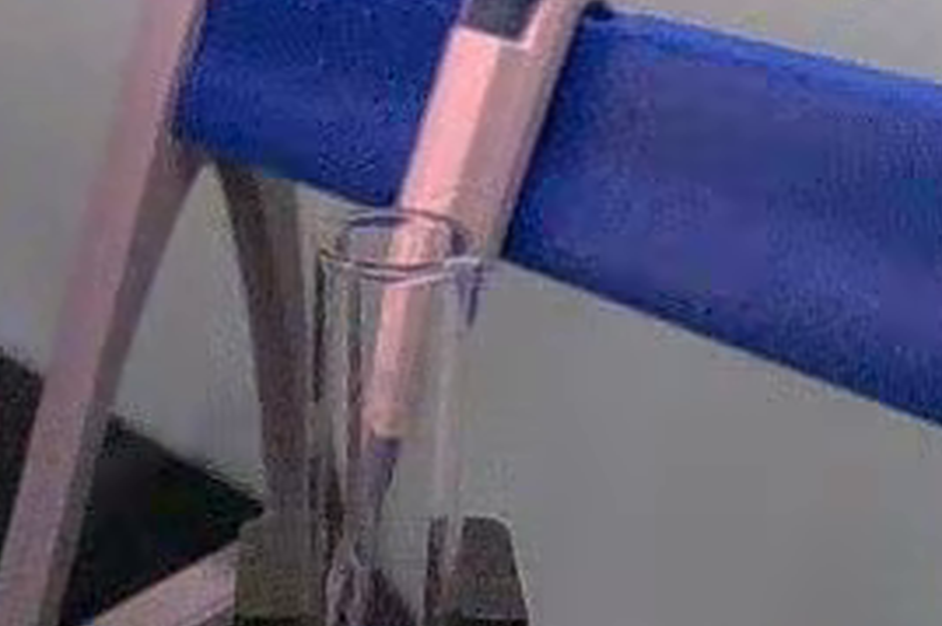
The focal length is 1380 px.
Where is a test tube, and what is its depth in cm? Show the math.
Location: (400, 568)
Edges: (311, 520), (458, 530)
Size in pixels = sqrt((458 - 311)^2 + (530 - 520)^2) = 147 px
Physical size ≈ 1.5 cm
Distance from the camera = focal length * physical size / size in pixels = 1380 * 1.5 / 147 = 14.1 cm
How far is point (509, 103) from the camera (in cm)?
32.5
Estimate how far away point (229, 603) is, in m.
0.52
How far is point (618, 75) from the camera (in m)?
0.33
